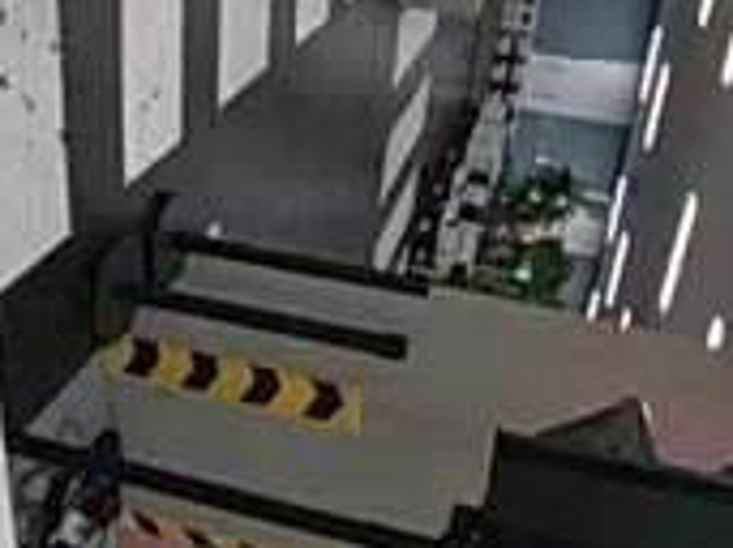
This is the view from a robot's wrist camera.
foreground pick, the point at (57,383) vs the point at (190,156) ... the point at (57,383)
the point at (23,186) / the point at (319,87) distance ... 9 feet
the point at (130,408) distance to camera ... 9 feet
direct distance the point at (36,169)–the point at (57,383) ... 2 feet
real distance the point at (490,421) to the point at (190,156) ... 4 feet
